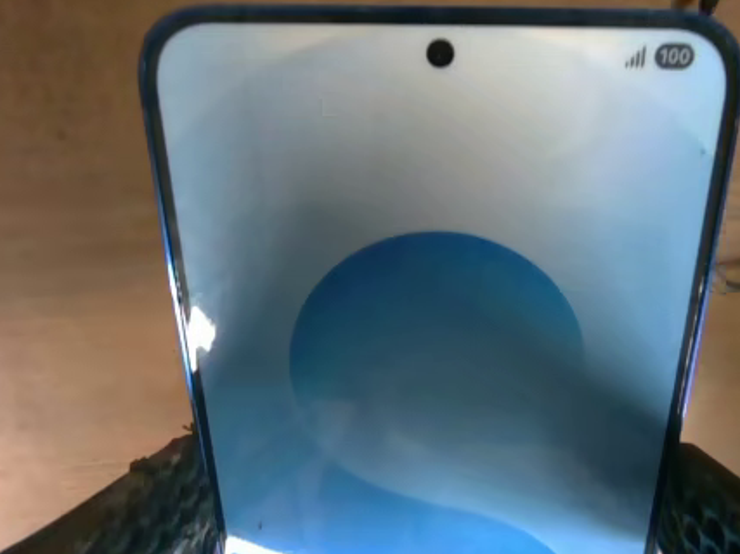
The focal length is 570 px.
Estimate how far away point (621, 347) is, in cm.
8.3
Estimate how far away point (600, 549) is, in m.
0.10
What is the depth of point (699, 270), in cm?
7.9
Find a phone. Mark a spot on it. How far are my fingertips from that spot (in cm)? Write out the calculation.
Where the fingertips would meet: at (444, 472), depth ≈ 9.5 cm
Phone: at (442, 168), depth ≈ 7.5 cm
Ahead = object depth - fingertip depth = 7.5 - 9.5 = -2.0 cm
Right of the fingertips ≈ 0.0 cm
Down from the fingertips ≈ -4.8 cm
Straight-line distance = sqrt(ahead^2 + right^2 + down^2) = sqrt((-2.0)^2 + 0.0^2 + (-4.8)^2) = 5.2 cm
